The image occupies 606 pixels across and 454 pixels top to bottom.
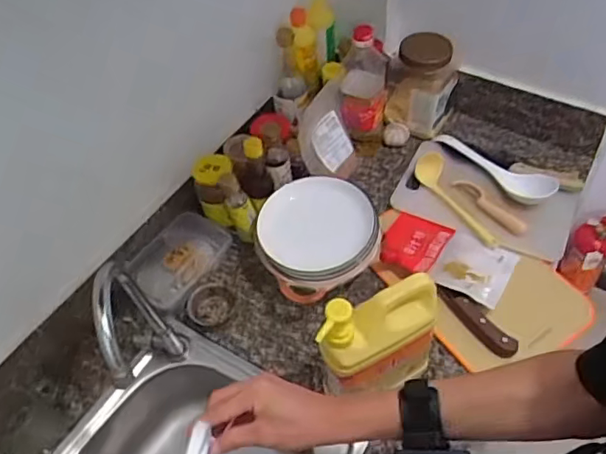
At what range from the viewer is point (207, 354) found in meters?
0.85

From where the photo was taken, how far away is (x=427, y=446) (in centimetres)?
51.5

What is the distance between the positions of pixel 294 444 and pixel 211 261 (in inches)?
17.89

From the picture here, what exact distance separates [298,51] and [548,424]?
2.466ft

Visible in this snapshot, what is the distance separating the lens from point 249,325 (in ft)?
2.91

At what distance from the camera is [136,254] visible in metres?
0.92

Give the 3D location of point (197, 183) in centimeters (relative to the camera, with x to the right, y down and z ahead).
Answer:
(-17.0, -7.0, 91.3)

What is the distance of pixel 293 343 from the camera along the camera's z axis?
0.85 meters

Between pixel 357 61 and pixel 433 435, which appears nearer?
pixel 433 435

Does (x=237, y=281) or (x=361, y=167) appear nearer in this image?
(x=237, y=281)

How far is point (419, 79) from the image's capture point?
1075 millimetres

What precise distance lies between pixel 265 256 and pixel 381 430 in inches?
14.85

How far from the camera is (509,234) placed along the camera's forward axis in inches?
37.14

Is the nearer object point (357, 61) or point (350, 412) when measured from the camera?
point (350, 412)

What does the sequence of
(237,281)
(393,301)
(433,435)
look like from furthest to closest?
(237,281) > (393,301) > (433,435)

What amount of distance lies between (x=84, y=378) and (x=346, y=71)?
68.7cm

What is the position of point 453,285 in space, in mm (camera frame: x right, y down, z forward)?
(230, 90, 862)

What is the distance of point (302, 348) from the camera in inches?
33.30

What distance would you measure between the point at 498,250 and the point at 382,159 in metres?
0.30

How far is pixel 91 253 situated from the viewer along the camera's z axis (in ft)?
3.10

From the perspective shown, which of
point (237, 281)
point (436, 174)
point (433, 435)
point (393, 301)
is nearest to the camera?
point (433, 435)

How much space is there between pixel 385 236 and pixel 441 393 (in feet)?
1.46

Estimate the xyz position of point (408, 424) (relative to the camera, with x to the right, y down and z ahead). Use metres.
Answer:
(0.097, 0.181, 0.516)
